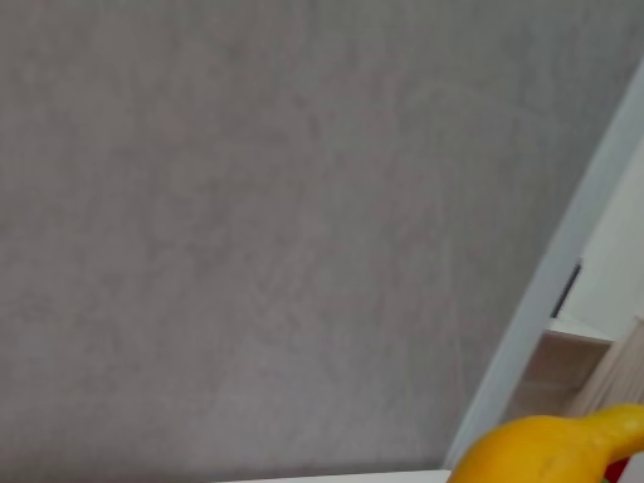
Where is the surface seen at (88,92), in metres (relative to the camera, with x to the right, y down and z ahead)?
(-0.134, -0.086, 0.442)

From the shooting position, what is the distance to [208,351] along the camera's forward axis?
0.577 m

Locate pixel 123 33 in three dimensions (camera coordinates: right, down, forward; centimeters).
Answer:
(-11.4, -12.0, 44.1)

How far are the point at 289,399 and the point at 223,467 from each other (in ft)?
0.255

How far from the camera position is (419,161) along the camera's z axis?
2.046 ft

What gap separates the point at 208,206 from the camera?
523mm

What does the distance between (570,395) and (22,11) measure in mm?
1930

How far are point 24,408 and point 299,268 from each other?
8.60 inches

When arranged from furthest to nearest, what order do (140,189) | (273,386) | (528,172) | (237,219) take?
(528,172)
(273,386)
(237,219)
(140,189)

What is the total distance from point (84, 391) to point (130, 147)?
17.6cm

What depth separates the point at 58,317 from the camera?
492mm

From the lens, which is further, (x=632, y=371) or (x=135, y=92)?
(x=632, y=371)

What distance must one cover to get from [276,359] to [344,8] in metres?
0.279

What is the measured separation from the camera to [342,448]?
725 mm

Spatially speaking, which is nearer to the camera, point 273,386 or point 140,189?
point 140,189

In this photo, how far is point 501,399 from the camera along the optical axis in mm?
833

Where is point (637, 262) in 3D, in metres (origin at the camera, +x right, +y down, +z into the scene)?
(0.821, 0.054, 2.024)

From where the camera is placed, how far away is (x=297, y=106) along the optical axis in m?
0.531

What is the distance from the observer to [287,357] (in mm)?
630

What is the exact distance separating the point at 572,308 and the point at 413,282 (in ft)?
5.261

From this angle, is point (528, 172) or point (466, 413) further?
point (466, 413)

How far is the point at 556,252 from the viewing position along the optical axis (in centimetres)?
78.5

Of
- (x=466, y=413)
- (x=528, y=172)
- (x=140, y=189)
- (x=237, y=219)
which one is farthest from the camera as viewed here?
(x=466, y=413)
